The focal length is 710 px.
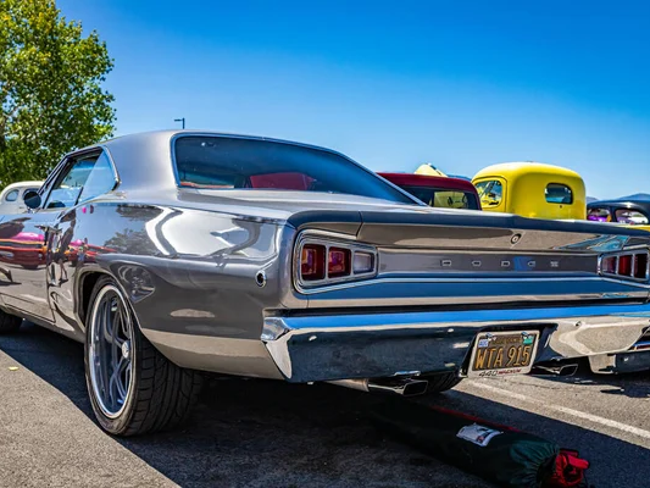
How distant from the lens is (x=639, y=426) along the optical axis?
3.73m

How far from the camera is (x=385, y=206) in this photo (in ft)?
9.42

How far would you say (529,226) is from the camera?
9.24 ft

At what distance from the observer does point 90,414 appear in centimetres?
346

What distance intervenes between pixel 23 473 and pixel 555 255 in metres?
2.26

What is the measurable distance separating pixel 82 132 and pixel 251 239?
33076mm

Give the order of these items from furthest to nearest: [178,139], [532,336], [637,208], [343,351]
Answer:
[637,208]
[178,139]
[532,336]
[343,351]

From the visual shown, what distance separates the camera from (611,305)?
3.12 m

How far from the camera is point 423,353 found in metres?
2.55

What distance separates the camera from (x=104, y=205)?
331 centimetres

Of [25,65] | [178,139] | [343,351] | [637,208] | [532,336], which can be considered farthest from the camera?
[25,65]

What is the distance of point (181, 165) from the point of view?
10.7ft

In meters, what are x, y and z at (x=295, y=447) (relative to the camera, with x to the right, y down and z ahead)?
(-0.13, 0.88, 3.08)

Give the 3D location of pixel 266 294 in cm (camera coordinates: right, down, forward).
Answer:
(-19, 17, 234)

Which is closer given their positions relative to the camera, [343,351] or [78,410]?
[343,351]

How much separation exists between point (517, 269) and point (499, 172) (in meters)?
7.06

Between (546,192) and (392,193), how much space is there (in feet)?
20.6

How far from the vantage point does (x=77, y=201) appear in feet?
12.9

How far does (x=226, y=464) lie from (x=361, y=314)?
903 millimetres

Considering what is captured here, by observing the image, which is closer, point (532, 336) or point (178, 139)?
point (532, 336)

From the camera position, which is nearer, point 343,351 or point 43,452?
point 343,351

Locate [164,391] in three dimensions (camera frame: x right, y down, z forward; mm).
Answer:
(-669, 611, 2940)

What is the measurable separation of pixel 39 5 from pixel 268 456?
34959 millimetres
